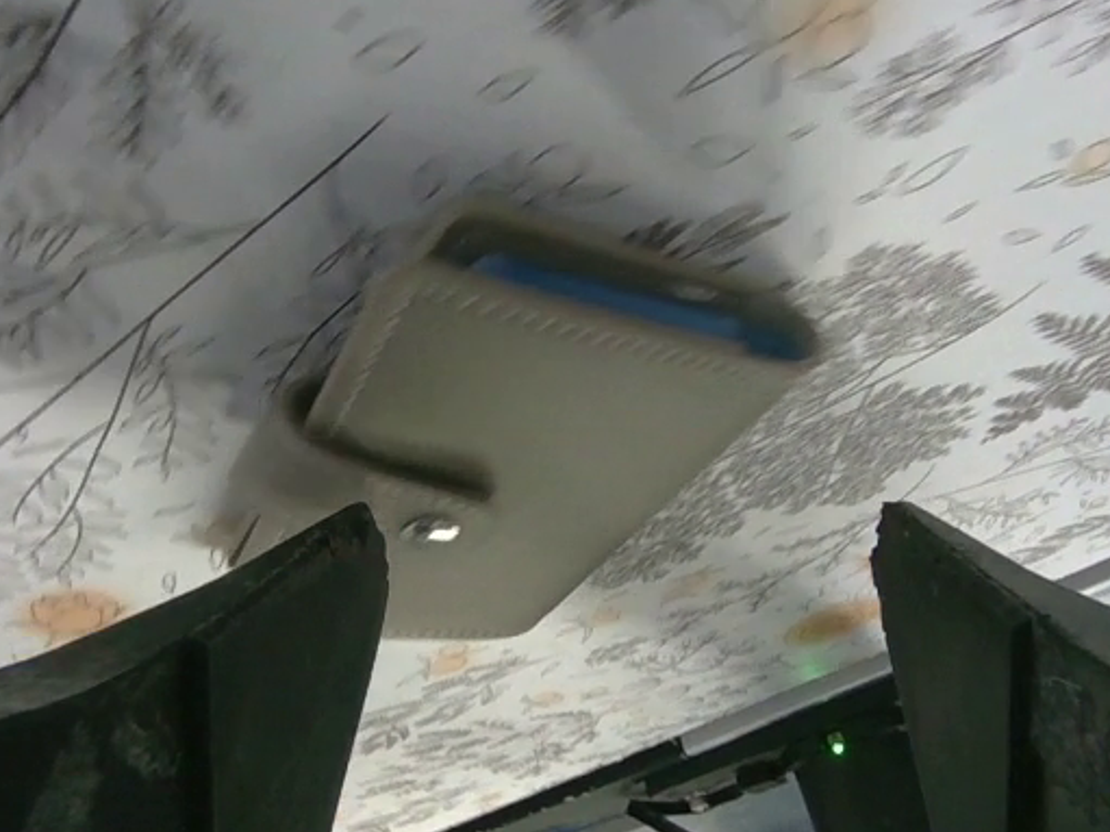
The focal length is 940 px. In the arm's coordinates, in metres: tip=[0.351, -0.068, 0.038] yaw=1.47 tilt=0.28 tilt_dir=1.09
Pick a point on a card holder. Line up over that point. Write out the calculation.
Card holder: pixel (520, 413)
Spot straight below the gripper: (604, 434)
Offset right in the picture ≈ -0.013 m
Offset up in the picture ≈ 0.011 m
Picture right, in the arm's axes = (cos(yaw), sin(yaw)) = (cos(1.47), sin(1.47)) = (0.101, 0.995)
Picture up, in the arm's axes = (-sin(yaw), cos(yaw)) = (-0.995, 0.101)
Move = offset right × picture right + offset up × picture up = -0.013 × (0.101, 0.995) + 0.011 × (-0.995, 0.101) = (-0.012, -0.012) m
New position = tip + move = (0.351, -0.068) + (-0.012, -0.012) = (0.339, -0.080) m
Distance to move = √((-0.012)² + (-0.012)²) = 0.017 m
Already lined up (within 0.02 m)? 0.017 < 0.02, so yes
